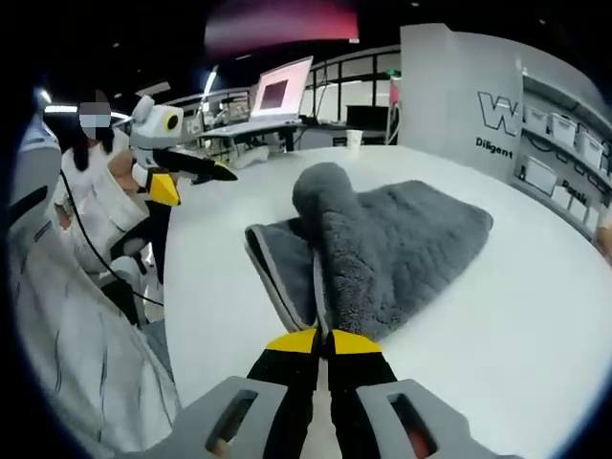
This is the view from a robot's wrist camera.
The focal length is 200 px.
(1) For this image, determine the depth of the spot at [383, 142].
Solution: 2.597 m
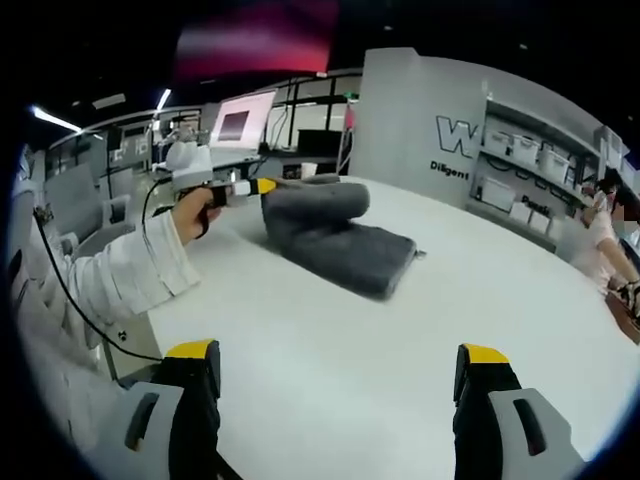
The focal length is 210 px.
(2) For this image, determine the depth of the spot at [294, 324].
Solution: 0.231 m
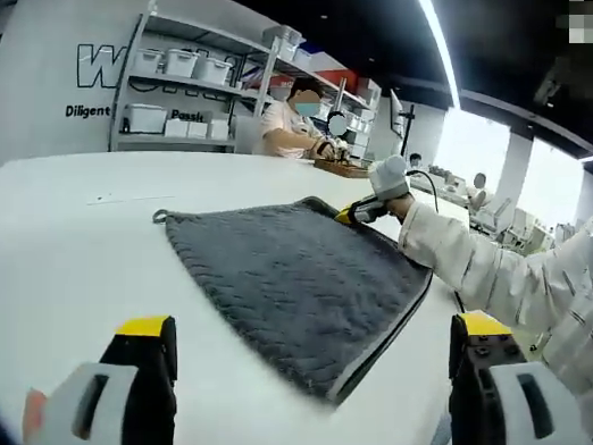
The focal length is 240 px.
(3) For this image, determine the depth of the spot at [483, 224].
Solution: 3.320 m
